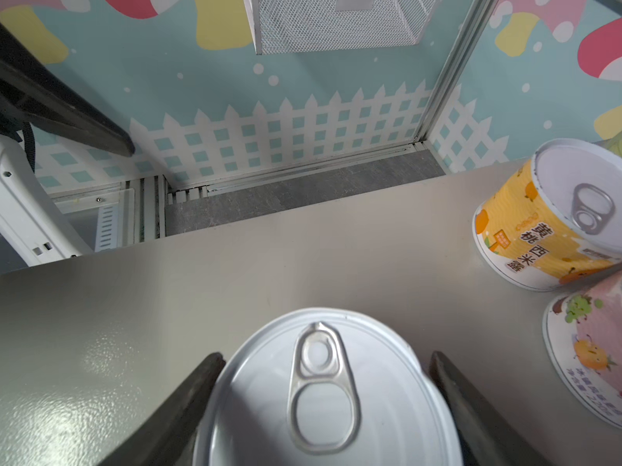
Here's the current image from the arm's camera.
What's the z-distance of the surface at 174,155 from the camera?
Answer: Estimated at 61.0 cm.
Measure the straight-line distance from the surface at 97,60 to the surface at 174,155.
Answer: Approximately 20.9 cm.
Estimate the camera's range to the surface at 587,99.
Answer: It's about 40.0 cm away.
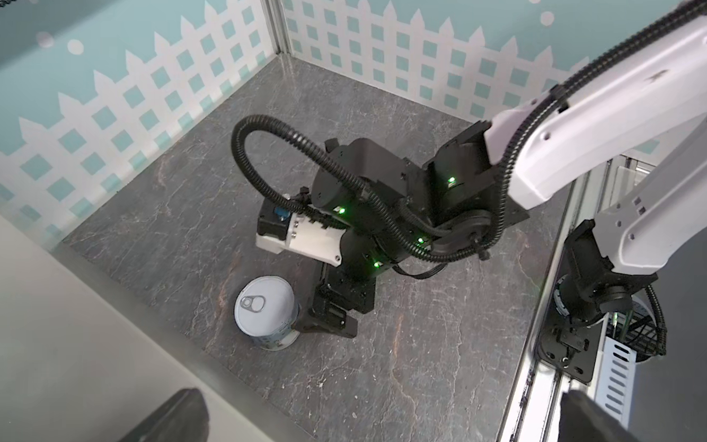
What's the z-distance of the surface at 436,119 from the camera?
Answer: Estimated at 70.9 cm.
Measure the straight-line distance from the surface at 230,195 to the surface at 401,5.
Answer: Approximately 45.9 cm.
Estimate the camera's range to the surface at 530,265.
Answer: It's about 52.7 cm away.
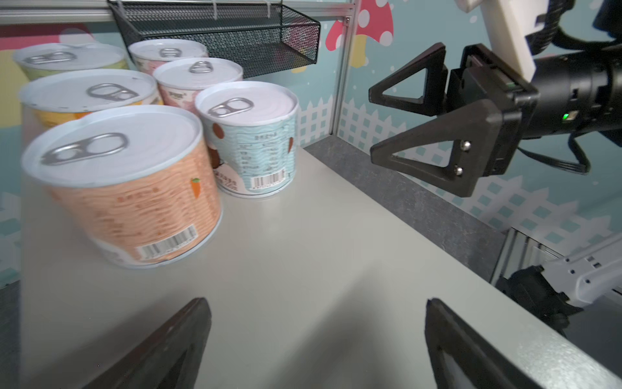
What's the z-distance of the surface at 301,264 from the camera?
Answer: Estimated at 14.1 cm.
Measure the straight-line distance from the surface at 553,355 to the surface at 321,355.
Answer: Approximately 12.6 cm.
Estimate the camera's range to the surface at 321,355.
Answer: It's about 10.8 cm away.
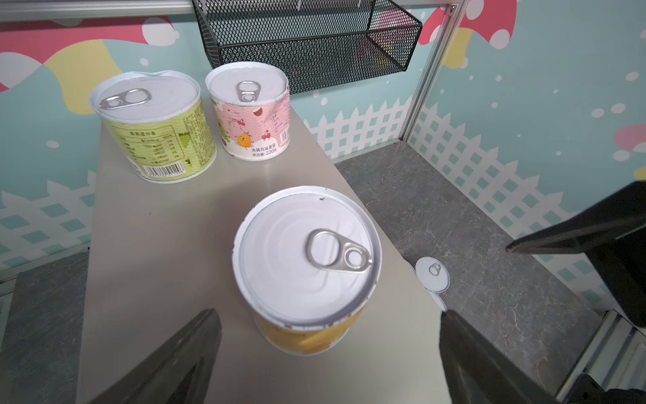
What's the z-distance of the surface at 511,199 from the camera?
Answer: Estimated at 67.4 cm.
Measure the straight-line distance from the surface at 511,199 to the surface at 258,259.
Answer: Approximately 81.2 cm.
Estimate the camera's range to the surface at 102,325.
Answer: It's about 13.6 cm away.
